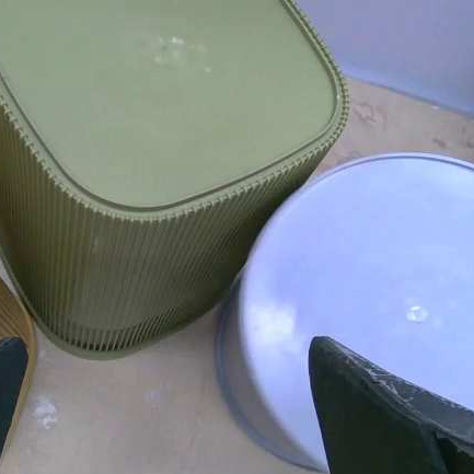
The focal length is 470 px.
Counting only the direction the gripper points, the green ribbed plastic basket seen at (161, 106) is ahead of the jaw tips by 16 centimeters.
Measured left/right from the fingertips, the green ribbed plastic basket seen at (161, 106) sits 1 centimeter to the left.
